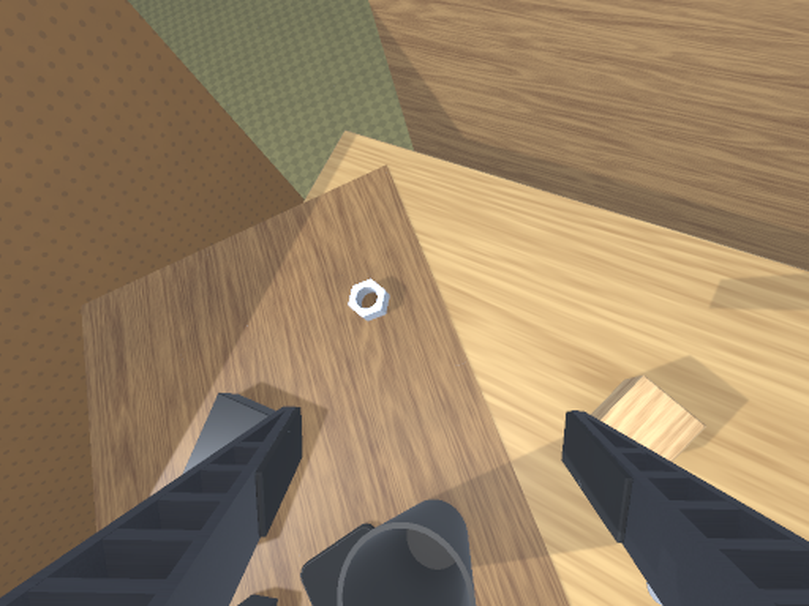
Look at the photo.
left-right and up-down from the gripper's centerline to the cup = 0.005 metres to the left; 0.180 metres down
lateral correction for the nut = left
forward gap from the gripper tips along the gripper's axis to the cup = 0.132 metres
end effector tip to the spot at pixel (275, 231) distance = 0.344 metres
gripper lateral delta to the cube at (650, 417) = 0.152 metres to the right
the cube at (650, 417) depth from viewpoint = 0.255 metres
